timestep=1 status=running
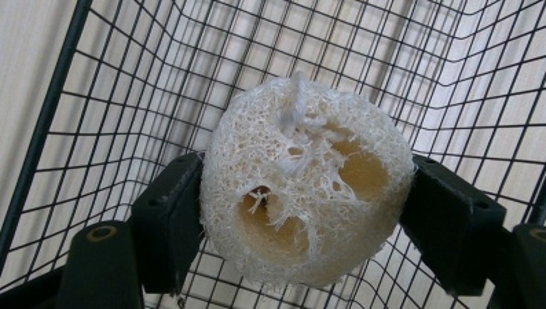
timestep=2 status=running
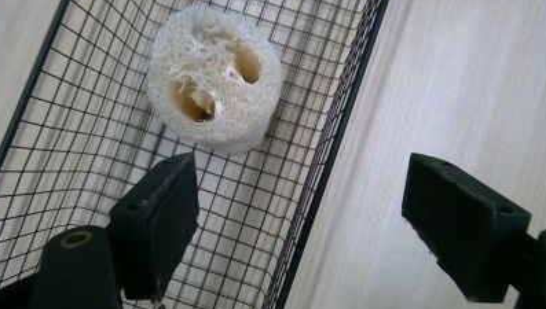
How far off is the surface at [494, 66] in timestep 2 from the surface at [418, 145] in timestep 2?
8 cm
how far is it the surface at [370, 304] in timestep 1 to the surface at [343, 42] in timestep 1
15 cm
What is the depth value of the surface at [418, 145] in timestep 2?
21 cm
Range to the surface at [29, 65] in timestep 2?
22 cm
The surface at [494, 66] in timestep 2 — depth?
21 cm
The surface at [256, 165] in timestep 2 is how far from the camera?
21 cm
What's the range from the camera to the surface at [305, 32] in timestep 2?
21 cm
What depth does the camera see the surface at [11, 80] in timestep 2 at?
22 cm
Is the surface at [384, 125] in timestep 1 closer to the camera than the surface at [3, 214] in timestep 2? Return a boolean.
true
